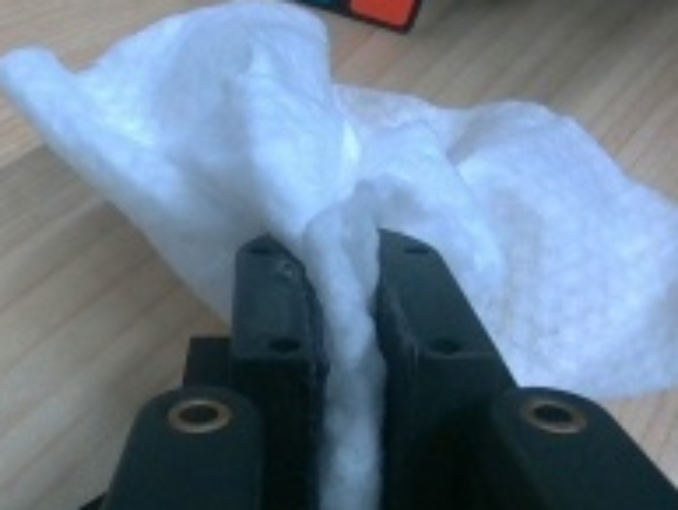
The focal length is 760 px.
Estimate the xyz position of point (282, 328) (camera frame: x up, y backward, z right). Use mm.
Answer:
(-8, -81, -6)

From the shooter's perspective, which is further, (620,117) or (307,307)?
(620,117)

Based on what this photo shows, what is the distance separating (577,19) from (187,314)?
0.457 ft

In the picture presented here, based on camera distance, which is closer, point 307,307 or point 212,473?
point 212,473

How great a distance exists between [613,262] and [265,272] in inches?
2.56

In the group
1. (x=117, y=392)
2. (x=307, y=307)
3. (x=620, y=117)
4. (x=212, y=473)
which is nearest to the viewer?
(x=212, y=473)

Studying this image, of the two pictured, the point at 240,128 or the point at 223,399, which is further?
the point at 240,128

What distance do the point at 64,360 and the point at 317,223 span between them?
5.5 centimetres

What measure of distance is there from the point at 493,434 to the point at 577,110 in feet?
0.441

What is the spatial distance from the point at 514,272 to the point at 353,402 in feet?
0.145

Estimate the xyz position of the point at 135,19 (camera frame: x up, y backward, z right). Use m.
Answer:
(0.054, -0.173, -0.047)

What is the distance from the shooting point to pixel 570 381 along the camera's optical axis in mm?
123

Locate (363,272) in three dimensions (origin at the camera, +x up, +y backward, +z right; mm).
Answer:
(-2, -93, 3)

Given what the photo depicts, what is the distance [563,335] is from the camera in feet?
0.406

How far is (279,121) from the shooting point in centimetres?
9.4

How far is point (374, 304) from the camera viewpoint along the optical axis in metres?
0.091

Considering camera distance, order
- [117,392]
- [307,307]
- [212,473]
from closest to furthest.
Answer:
[212,473]
[307,307]
[117,392]

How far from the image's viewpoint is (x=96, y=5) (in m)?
0.173

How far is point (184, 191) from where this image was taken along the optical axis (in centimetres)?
10.0

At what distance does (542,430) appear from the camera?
0.225ft

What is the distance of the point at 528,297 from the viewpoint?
0.397ft

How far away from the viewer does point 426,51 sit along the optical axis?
18.9 cm

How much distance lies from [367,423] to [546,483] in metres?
0.027
